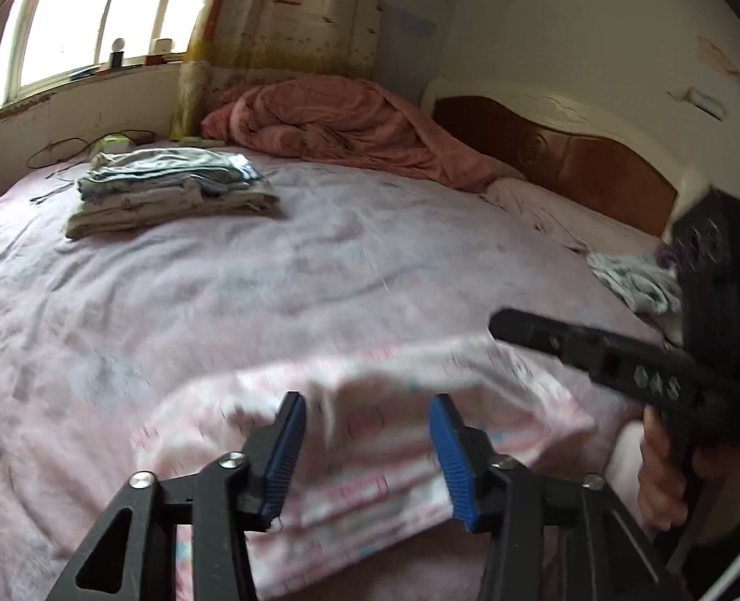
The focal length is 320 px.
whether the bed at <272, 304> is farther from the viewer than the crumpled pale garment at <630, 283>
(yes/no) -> no
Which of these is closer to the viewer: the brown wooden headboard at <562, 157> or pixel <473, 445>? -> pixel <473, 445>
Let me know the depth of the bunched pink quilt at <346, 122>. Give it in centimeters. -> roughly 95.0 centimeters
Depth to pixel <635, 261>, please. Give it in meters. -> roughly 0.536 meters
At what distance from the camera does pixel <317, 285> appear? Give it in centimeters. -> roughly 33.3 centimeters
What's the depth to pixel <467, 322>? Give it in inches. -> roughly 12.7 inches
